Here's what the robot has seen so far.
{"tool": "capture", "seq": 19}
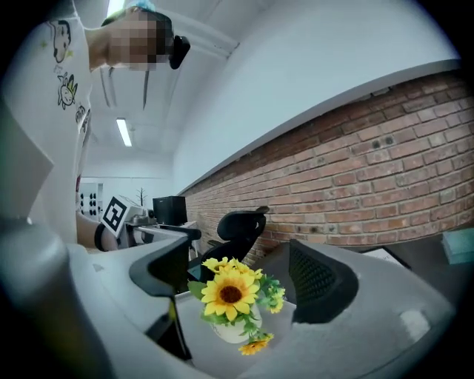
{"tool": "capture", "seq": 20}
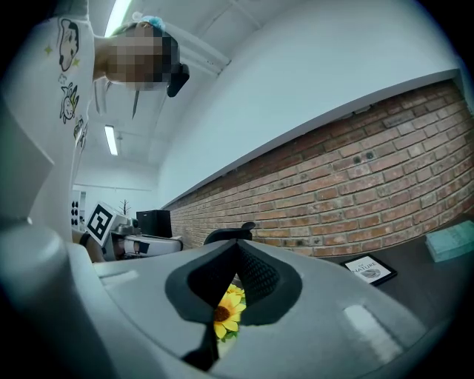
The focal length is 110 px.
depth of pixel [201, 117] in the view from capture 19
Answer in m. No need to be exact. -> In camera coordinates, pixel [201, 117] in the view from capture 19 has a depth of 1.4 m.
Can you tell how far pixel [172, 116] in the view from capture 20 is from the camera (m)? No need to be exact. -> Pixel [172, 116] in the view from capture 20 lies at roughly 2.0 m from the camera.
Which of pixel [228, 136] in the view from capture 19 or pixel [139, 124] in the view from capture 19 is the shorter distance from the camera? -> Between pixel [228, 136] in the view from capture 19 and pixel [139, 124] in the view from capture 19, the one closer to the camera is pixel [228, 136] in the view from capture 19.
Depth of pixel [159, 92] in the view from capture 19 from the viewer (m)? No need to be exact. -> Seen from the camera, pixel [159, 92] in the view from capture 19 lies at a depth of 1.5 m.
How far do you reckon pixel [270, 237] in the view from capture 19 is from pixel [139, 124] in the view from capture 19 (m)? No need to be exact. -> Going straight from pixel [270, 237] in the view from capture 19 to pixel [139, 124] in the view from capture 19 covers 3.6 m.
